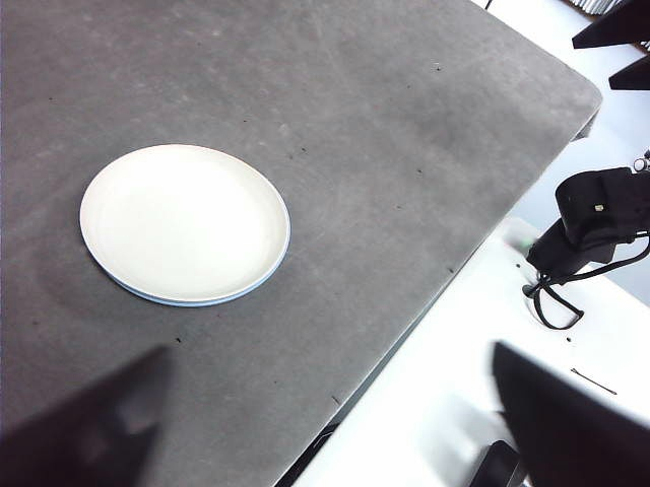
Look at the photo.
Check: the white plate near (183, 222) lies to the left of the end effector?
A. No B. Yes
B.
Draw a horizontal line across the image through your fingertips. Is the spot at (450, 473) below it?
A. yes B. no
A.
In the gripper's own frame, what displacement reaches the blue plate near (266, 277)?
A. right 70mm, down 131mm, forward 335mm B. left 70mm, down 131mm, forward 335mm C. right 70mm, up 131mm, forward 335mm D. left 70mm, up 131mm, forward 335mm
B.
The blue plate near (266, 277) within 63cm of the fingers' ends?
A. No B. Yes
B.
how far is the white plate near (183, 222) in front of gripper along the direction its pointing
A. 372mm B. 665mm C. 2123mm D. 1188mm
A.
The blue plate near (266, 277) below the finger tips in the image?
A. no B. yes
A.
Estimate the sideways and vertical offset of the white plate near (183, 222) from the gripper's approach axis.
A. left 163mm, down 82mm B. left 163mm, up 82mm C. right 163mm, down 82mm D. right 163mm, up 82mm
A.
